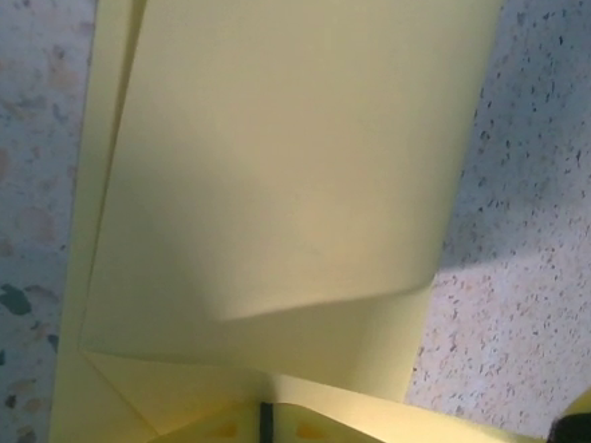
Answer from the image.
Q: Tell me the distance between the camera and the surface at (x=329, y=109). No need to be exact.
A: 10 cm.
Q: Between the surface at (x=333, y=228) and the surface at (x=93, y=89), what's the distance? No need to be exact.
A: 6 cm.
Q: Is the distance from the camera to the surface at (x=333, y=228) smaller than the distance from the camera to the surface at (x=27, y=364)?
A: No.
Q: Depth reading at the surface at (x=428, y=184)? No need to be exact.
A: 13 cm.
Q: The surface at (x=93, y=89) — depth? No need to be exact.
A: 7 cm.
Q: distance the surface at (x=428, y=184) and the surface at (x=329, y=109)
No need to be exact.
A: 4 cm.
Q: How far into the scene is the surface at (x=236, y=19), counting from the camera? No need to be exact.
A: 8 cm.
